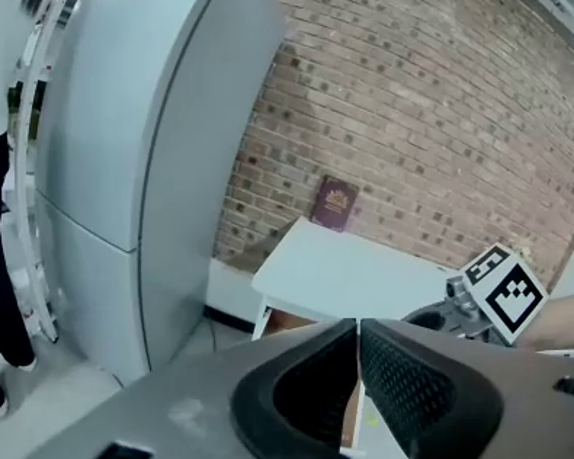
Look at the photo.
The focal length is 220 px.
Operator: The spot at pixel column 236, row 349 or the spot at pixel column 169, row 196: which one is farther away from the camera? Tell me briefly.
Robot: The spot at pixel column 169, row 196 is the more distant one.
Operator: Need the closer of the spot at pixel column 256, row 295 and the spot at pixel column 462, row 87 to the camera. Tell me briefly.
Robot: The nearer one is the spot at pixel column 462, row 87.
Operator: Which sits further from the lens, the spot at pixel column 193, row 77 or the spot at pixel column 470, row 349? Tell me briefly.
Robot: The spot at pixel column 193, row 77 is more distant.
